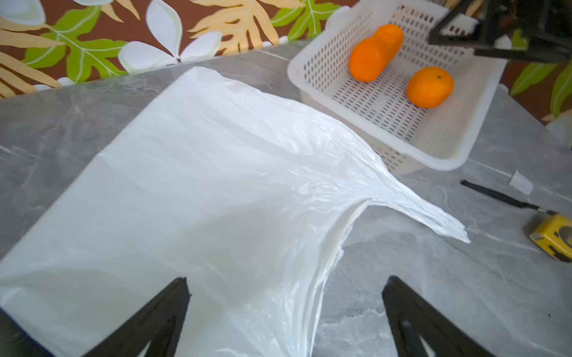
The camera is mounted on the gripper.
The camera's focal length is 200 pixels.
Q: Estimate the straight-line distance from the gripper tips to the flat plastic bag located at 201,185.
A: about 19.3 cm
